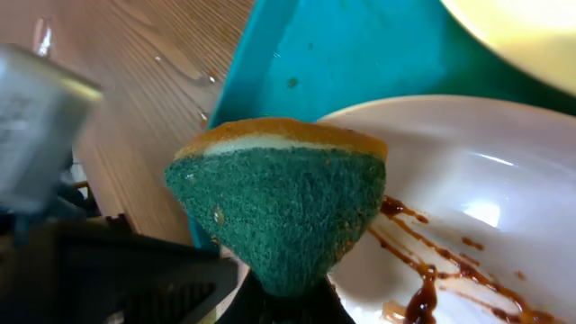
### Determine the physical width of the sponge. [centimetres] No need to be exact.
5 cm

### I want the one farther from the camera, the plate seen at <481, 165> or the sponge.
The plate

